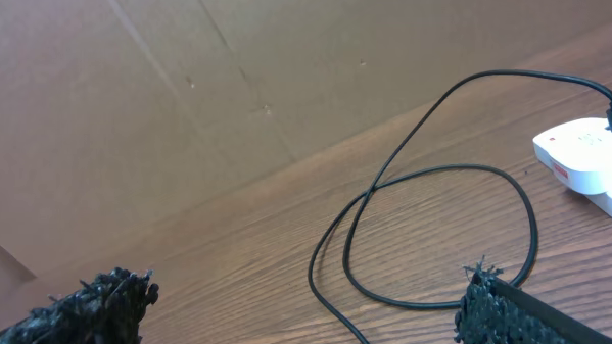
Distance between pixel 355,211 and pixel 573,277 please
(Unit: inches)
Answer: 9.3 inches
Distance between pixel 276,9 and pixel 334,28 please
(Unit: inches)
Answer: 4.0 inches
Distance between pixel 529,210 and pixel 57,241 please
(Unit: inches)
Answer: 39.7 inches
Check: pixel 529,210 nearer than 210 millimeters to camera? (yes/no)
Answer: No
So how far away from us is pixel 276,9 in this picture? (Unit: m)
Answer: 0.542 meters
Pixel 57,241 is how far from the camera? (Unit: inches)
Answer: 33.2 inches
